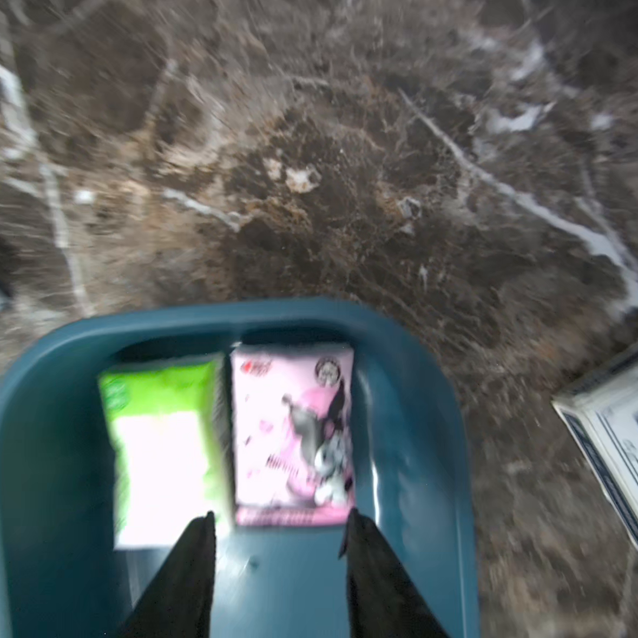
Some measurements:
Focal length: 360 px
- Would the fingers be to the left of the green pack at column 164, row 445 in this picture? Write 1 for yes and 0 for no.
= 0
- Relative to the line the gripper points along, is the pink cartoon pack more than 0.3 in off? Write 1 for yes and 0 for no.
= 1
